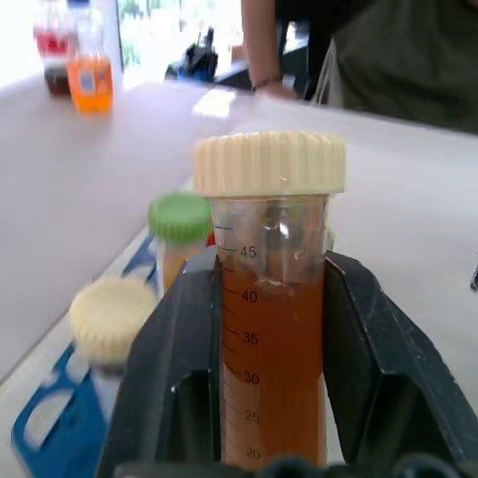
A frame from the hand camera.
The cream cap seen at x=247, y=164 measures 11 millimetres across.
Based on the photo, the length of the cream cap seen at x=247, y=164 is estimated at 31 millimetres.
Of the two, the cream cap seen at x=247, y=164 and the green cap seen at x=178, y=214, the farther is the green cap.
distance from the cream cap seen at x=247, y=164 to the green cap seen at x=178, y=214 is roughly 129 millimetres
